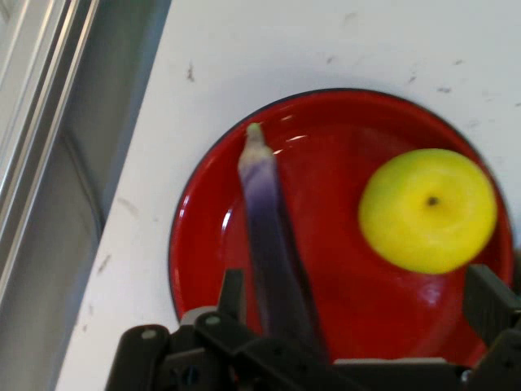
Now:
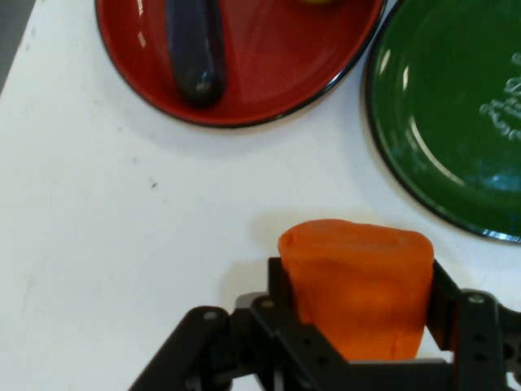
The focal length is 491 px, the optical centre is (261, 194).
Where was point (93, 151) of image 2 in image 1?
out of view
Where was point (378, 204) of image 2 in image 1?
out of view
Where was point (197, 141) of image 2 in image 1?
out of view
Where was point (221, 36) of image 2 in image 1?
[317, 302]
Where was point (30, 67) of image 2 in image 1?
[92, 347]
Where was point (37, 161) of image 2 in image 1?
out of view
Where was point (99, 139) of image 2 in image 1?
out of view
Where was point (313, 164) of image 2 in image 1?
out of view
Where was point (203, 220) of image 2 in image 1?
out of view
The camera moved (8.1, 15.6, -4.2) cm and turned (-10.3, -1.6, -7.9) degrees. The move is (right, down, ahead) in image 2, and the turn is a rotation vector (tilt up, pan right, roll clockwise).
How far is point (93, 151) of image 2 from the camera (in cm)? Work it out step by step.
Same point in image 1: out of view, so can't triangulate
Depth ≈ 45.9 cm
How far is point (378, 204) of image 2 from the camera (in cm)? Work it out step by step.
Same point in image 1: out of view, so can't triangulate
Depth ≈ 39.0 cm
